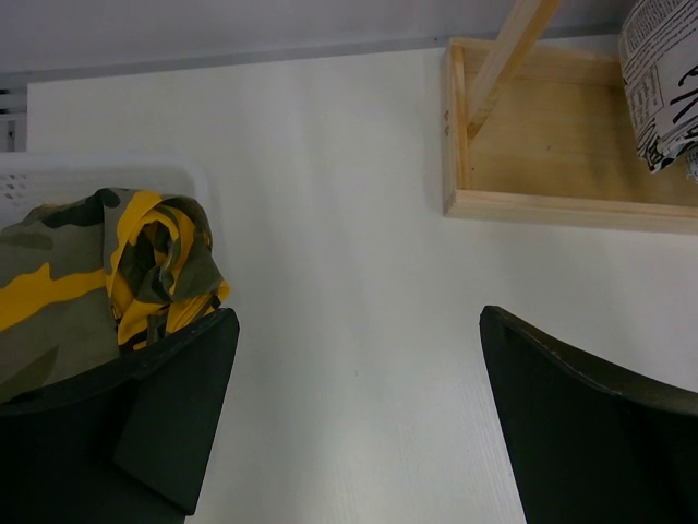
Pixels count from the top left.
Tell me how much farther the gripper must advance to line up with the yellow-green garment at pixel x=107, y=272. Tell me briefly. The yellow-green garment: 145 millimeters.
Does the yellow-green garment appear on the right-hand side relative to the gripper? (Y/N) N.
